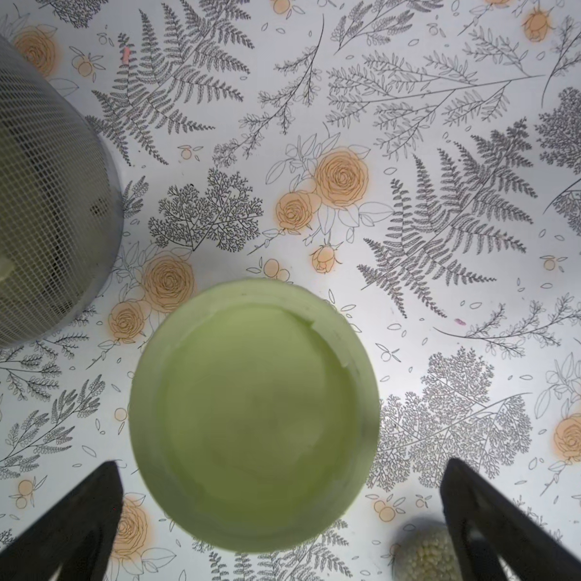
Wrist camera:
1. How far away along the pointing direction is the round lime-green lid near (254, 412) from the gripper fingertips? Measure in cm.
1.6cm.
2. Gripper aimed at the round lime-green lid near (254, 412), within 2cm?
Yes.
